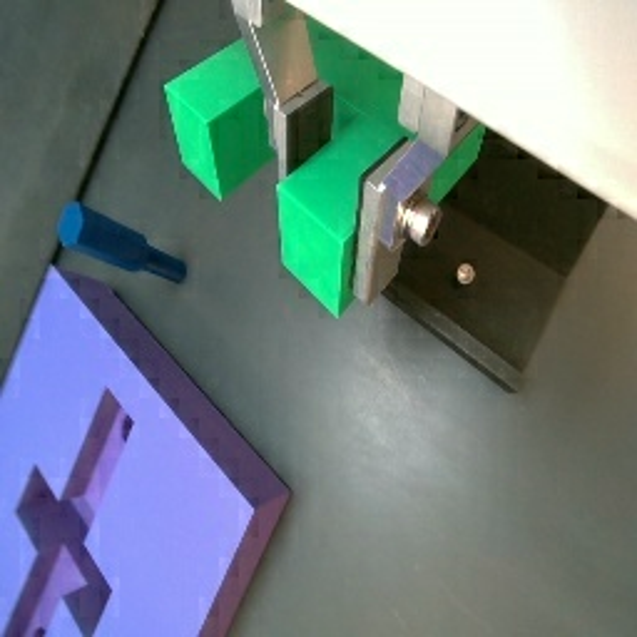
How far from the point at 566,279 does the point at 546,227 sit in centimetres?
2.6

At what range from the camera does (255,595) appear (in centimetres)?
27.3

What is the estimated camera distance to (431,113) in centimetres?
10.2

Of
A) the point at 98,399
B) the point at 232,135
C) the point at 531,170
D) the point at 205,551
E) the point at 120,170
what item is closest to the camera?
the point at 232,135

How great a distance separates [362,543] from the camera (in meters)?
0.25

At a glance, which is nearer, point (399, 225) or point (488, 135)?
point (399, 225)

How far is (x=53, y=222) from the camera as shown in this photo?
380mm

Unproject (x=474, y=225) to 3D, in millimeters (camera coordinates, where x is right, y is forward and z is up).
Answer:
(101, 239, 44)

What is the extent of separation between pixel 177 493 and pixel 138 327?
0.13 m

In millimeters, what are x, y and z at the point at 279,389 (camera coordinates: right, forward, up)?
(-23, 284, -37)

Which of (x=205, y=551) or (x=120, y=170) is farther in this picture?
(x=120, y=170)

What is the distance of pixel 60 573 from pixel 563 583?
0.34 meters

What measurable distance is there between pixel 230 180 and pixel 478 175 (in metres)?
0.14

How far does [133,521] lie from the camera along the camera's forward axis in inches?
10.00

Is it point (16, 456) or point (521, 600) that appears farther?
point (16, 456)

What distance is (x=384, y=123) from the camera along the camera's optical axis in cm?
16.2

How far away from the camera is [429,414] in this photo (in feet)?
0.80

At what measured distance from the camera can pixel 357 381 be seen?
26.3 cm

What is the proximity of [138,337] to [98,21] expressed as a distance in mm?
231

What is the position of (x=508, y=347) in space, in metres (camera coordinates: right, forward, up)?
(0.115, 0.225, -0.011)

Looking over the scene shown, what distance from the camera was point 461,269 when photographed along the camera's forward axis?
234mm

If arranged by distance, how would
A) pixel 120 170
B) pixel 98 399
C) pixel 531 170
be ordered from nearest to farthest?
pixel 531 170 → pixel 98 399 → pixel 120 170

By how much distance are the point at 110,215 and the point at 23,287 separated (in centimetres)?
10.8
